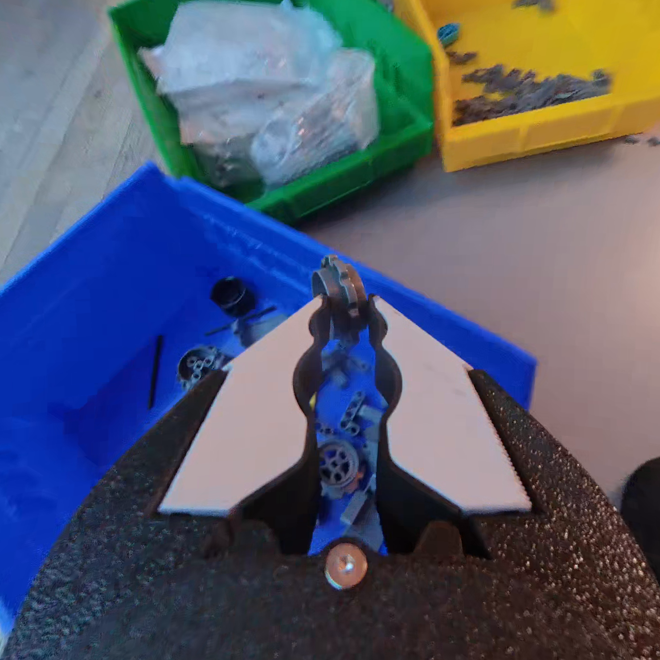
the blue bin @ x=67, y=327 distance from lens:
27.0 cm
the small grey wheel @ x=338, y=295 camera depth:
14.0 cm
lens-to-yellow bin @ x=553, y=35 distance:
39.4 cm
